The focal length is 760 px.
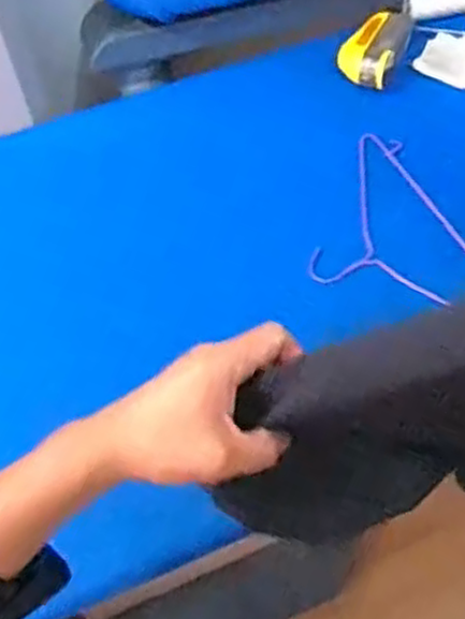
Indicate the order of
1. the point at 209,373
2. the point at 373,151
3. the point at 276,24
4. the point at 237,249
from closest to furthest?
the point at 209,373, the point at 373,151, the point at 276,24, the point at 237,249

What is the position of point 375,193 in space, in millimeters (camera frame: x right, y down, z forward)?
(217, -177, 1147)

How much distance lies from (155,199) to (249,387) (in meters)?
0.958

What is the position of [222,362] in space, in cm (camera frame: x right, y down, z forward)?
(-0.6, 3.1, 46.5)

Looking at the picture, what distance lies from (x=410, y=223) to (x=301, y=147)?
0.298 meters

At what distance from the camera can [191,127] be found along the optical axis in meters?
1.334

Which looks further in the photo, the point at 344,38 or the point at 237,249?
the point at 237,249

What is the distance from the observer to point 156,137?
133.1 cm

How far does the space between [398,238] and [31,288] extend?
2.144 ft

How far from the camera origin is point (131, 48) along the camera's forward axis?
123.2 cm

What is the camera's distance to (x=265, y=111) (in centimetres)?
132.8

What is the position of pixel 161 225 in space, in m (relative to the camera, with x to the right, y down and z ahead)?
(-0.131, -0.156, 1.409)

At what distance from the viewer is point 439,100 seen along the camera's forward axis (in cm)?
122.2

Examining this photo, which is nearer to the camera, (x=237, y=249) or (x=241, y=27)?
(x=241, y=27)

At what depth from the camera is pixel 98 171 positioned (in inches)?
52.23

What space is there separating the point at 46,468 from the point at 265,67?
100.4 cm

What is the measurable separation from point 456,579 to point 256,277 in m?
0.722

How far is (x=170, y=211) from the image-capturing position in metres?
1.405

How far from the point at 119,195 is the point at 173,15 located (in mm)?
328

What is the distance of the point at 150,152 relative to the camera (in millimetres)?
1344

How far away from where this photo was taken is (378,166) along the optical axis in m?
1.153

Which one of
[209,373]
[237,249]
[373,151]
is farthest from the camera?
[237,249]
